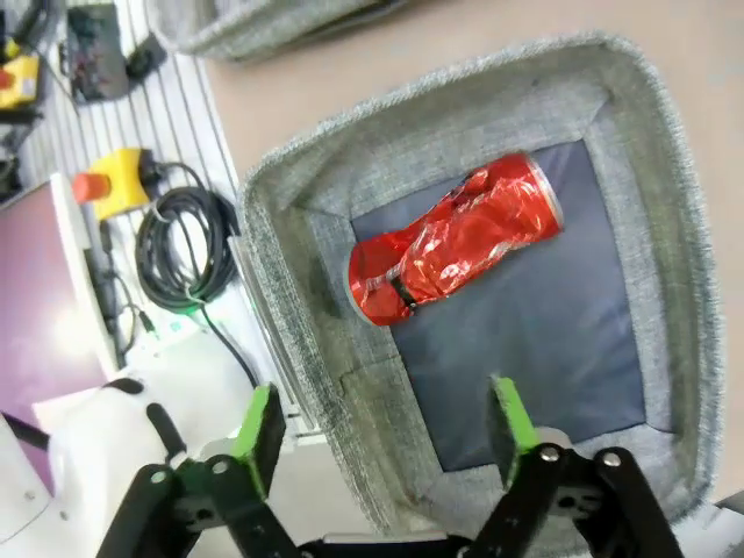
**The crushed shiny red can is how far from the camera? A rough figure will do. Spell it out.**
Two hundred thirty-two millimetres.

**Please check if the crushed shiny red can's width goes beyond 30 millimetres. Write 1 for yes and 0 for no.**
1

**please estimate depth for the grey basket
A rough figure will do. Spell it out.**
One hundred ninety-nine millimetres.

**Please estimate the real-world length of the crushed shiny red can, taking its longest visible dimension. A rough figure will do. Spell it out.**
One hundred thirty-one millimetres.

